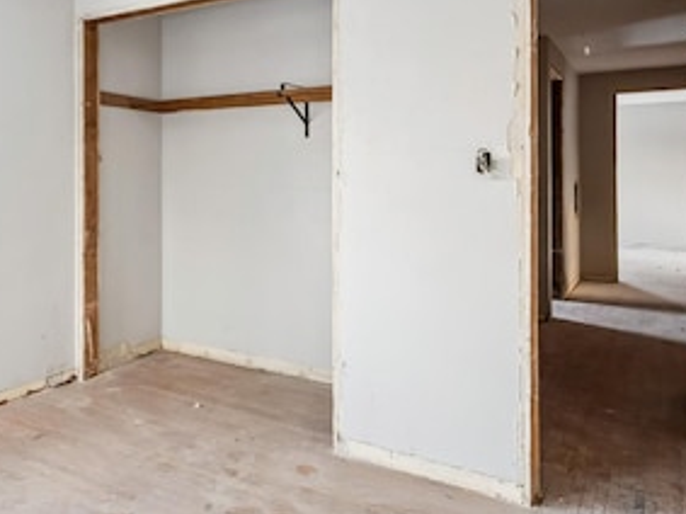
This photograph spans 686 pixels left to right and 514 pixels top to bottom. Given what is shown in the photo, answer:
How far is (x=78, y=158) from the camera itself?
12.4 feet

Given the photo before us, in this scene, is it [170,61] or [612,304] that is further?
[612,304]

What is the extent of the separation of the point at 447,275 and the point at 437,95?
2.45 feet

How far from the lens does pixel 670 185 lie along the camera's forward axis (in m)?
12.2

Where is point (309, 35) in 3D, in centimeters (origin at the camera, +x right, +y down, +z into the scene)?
(-23, -140, 399)

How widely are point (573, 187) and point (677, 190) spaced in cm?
508

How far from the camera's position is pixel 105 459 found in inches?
114

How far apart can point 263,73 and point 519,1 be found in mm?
1970

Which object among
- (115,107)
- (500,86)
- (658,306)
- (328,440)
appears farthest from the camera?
(658,306)

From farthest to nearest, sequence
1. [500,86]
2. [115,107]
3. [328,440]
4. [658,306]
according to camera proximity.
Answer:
1. [658,306]
2. [115,107]
3. [328,440]
4. [500,86]

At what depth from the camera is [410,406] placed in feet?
9.83

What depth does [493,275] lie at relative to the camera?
9.12ft

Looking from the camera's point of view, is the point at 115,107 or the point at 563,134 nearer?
the point at 115,107

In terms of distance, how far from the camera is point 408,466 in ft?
9.93

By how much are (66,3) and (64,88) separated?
53 cm

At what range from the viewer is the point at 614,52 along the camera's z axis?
6.93 meters

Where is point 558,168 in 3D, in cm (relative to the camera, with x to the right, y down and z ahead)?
(212, -95, 715)

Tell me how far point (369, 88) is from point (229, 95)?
1.61m

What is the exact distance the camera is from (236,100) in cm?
416

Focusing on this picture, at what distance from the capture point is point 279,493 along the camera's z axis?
2.73 meters

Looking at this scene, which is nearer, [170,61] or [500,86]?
[500,86]

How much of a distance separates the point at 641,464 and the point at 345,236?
160cm

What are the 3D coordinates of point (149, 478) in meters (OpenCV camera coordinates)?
(-0.83, 0.93, 2.75)
